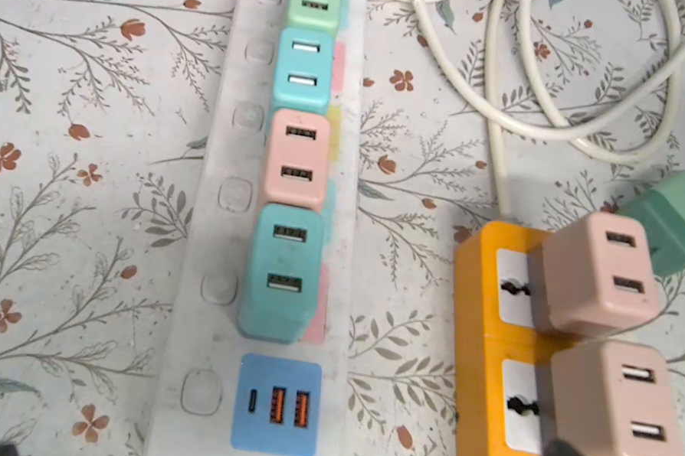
Should the operator aim the camera further left or right to frame the white power strip in the middle?
A: right
B: left
B

Would it be wrong to say the white power strip is in the right half of the picture?
A: yes
B: no
A

